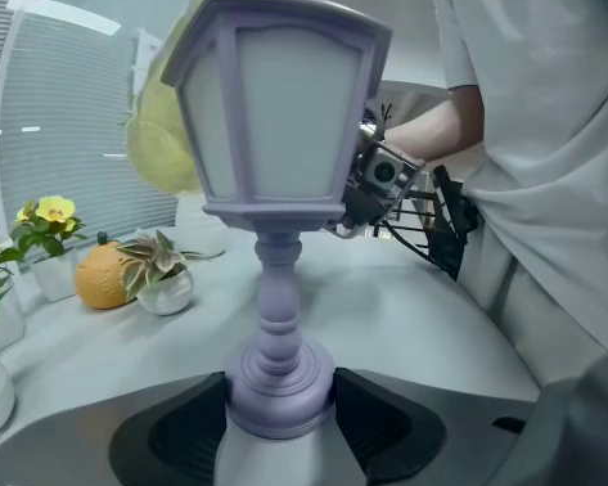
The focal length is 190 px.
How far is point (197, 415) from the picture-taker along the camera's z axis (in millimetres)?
48

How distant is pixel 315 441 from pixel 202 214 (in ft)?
1.164

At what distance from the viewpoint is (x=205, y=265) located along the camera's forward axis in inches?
12.09

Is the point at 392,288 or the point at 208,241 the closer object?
the point at 392,288

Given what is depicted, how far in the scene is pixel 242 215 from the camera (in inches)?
2.03

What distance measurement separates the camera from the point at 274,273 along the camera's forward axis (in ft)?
0.230

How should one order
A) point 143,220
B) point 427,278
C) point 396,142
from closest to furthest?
point 396,142 < point 427,278 < point 143,220

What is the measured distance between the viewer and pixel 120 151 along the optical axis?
1.845 feet

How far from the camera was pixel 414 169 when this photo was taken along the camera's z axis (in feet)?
0.534

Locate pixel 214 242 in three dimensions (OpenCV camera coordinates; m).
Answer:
(-0.170, -0.005, 0.346)

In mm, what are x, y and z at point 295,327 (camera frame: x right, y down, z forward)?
(-3, 35, 75)

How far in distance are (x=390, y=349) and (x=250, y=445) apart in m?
0.127

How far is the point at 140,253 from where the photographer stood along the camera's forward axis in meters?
0.146

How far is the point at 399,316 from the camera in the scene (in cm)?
18.7

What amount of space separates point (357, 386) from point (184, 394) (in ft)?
0.229

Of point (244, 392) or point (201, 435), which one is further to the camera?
point (244, 392)

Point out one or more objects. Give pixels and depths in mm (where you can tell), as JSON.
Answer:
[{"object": "lamp", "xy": [279, 152], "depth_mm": 48}, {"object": "cloth", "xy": [163, 138]}]

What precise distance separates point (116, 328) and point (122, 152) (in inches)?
33.24
